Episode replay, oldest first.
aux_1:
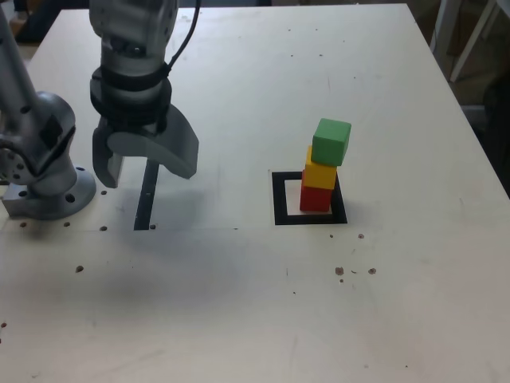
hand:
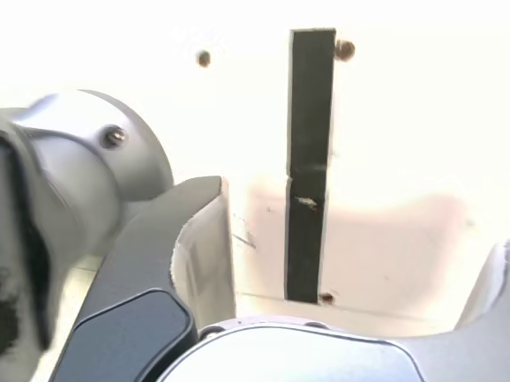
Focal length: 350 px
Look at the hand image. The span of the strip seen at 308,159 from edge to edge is 19 millimeters.
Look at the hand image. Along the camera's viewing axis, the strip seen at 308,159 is 172 millimeters out.
